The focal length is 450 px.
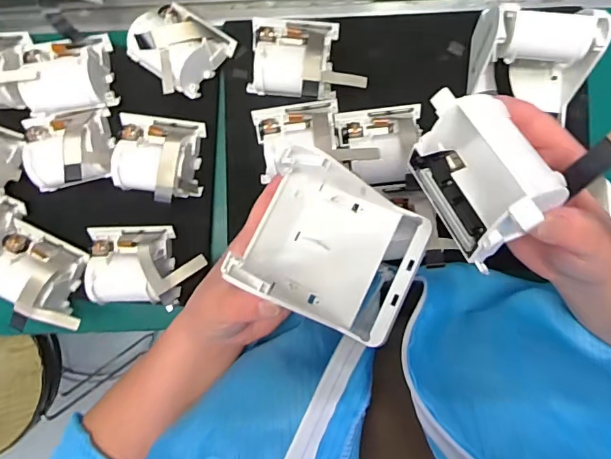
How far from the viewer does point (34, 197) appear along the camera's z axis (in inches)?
17.83

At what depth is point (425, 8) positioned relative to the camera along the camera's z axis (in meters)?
0.424

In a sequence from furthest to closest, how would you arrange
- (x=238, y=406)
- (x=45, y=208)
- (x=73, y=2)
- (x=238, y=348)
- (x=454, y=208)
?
(x=45, y=208), (x=73, y=2), (x=238, y=348), (x=238, y=406), (x=454, y=208)

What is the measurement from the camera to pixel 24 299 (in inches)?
15.88

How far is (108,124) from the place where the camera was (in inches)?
17.24

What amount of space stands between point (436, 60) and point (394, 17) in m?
0.057

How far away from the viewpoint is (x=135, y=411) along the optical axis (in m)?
0.359

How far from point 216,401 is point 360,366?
4.26 inches

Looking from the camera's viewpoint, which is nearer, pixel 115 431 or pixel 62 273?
pixel 115 431

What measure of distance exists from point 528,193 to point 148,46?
13.03 inches

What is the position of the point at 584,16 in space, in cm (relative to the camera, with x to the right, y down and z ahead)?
(22.5, -17.2, 34.8)

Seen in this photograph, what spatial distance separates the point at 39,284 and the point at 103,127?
153 millimetres

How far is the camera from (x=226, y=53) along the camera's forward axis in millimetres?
422

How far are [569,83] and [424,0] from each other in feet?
0.528

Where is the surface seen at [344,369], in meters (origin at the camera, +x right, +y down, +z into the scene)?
(0.025, 0.088, 0.286)

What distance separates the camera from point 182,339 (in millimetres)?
351

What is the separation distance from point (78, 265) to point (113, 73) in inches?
7.36

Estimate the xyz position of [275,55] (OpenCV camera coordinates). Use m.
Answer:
(-0.026, -0.152, 0.387)

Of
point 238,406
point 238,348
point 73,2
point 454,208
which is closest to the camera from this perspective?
point 454,208

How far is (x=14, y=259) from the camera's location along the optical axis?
41.7 cm

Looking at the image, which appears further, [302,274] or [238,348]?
[238,348]

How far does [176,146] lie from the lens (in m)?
0.393

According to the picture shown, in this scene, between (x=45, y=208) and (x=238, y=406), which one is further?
(x=45, y=208)
